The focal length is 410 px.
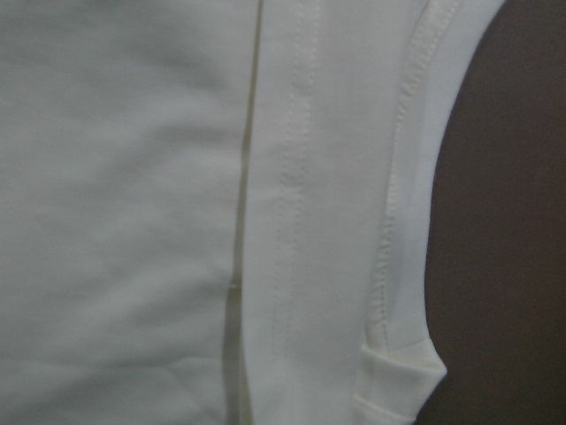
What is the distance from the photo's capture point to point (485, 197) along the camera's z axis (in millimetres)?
167

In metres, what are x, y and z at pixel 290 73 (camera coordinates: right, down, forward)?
(0.002, -0.049, 0.145)

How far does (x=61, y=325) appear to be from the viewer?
5.65 inches

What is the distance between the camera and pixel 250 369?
0.151 meters

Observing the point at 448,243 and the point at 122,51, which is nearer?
the point at 122,51

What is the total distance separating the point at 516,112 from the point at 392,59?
0.195 ft

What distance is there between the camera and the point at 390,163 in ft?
0.492

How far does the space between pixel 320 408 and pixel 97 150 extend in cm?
12.3

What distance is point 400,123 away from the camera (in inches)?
6.16

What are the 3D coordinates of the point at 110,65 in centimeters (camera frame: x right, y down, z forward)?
(-5.8, -4.9, 13.7)

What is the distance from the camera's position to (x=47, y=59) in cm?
13.4

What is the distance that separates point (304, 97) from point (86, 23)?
76 millimetres

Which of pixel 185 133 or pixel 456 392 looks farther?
pixel 456 392

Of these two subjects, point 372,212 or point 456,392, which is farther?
point 456,392

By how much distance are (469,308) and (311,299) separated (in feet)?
0.230

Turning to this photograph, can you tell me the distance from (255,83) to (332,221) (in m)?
0.056

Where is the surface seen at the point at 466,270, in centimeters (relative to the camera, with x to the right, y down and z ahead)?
(7.5, 2.4, 16.8)

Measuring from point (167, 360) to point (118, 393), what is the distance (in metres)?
0.021

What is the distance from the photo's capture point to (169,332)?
15.0cm

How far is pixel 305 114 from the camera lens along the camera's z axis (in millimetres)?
146

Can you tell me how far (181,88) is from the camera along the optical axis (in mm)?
141
